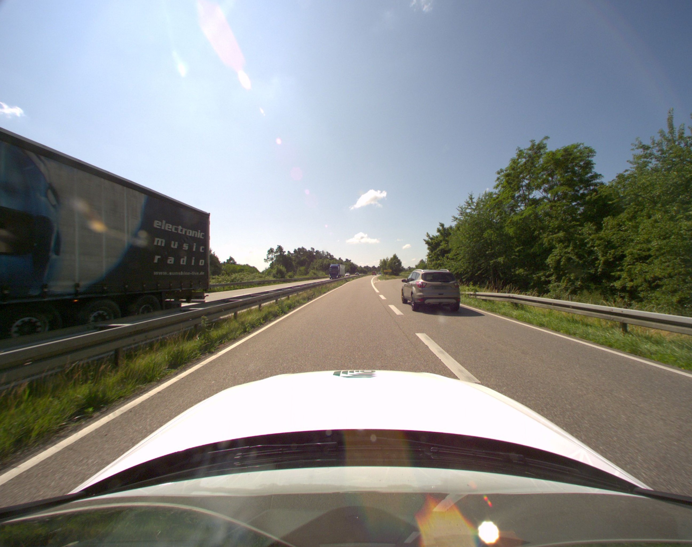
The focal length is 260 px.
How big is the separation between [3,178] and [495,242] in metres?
28.4

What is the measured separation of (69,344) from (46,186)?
3.83m

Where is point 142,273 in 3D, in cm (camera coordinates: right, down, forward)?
(-573, 4, 713)

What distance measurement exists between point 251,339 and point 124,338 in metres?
2.53

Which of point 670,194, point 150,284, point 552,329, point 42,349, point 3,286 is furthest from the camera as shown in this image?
point 670,194

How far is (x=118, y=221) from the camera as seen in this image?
21.0 ft

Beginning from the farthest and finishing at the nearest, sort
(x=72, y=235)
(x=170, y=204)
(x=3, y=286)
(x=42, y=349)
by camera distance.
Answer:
(x=170, y=204), (x=72, y=235), (x=3, y=286), (x=42, y=349)

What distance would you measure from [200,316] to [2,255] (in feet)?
10.2

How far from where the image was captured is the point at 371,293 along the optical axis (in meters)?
19.7

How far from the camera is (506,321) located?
805 cm

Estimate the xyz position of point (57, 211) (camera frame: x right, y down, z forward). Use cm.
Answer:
(-577, -117, 509)

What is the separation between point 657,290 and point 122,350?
20757 mm

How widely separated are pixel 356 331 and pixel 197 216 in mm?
7383

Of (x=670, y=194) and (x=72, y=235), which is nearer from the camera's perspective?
(x=72, y=235)

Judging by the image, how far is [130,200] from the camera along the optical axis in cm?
677

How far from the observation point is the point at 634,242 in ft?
47.2

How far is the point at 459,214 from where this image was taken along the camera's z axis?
24649 millimetres

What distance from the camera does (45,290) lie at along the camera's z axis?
4880 millimetres

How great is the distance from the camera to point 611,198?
17.1m

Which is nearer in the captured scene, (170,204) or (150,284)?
(150,284)

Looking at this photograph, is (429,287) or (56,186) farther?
(429,287)

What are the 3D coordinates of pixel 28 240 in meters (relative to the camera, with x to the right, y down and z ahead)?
(-5.80, -0.56, 4.67)

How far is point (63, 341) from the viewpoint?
3670 millimetres
